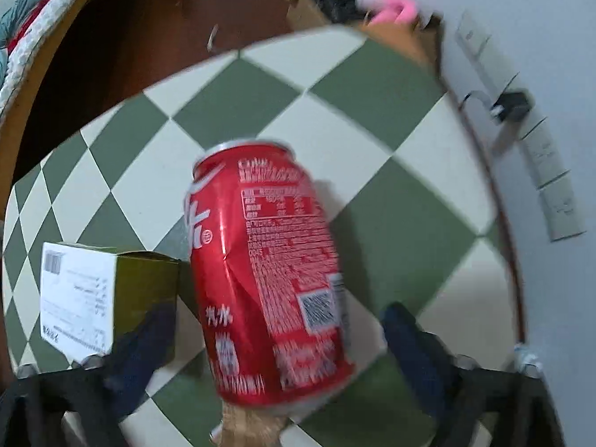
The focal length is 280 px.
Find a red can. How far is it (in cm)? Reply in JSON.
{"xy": [267, 278], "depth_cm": 10.1}
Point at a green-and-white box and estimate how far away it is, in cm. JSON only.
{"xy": [103, 296], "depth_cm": 11.8}
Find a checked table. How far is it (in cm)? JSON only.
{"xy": [391, 113], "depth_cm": 16.1}
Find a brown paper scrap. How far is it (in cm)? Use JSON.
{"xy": [249, 438], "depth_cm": 13.1}
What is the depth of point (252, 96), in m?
0.187
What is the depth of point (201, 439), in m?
0.149
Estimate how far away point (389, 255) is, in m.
0.147
